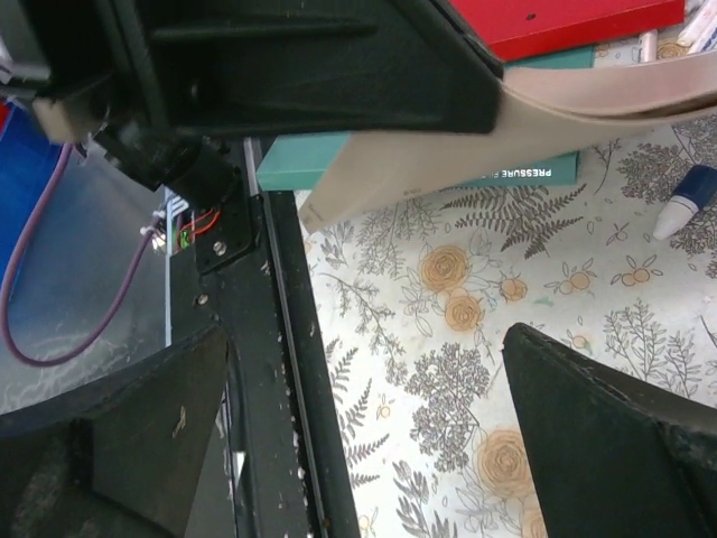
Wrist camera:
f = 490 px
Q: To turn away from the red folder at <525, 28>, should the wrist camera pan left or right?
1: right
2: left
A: 2: left
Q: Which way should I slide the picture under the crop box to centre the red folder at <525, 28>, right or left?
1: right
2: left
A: 2: left
